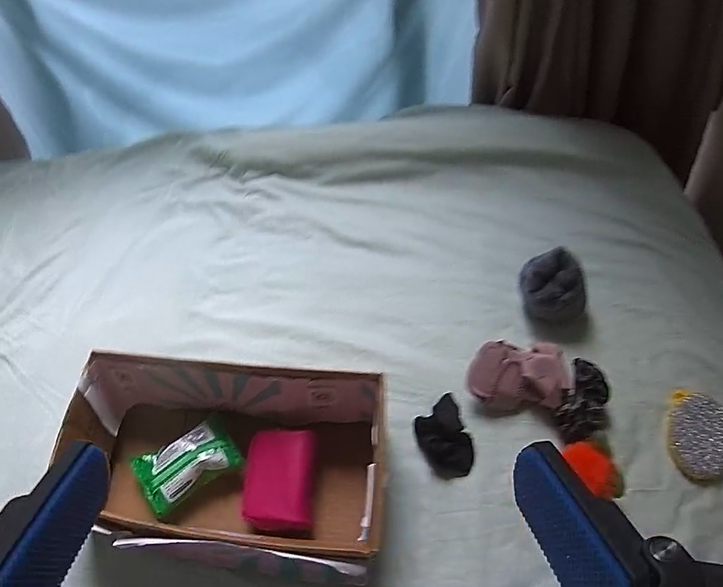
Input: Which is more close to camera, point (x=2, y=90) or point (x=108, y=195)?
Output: Point (x=108, y=195).
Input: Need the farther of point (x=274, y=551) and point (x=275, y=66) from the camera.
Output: Point (x=275, y=66).
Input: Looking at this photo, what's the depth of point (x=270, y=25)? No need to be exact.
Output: 916 mm.
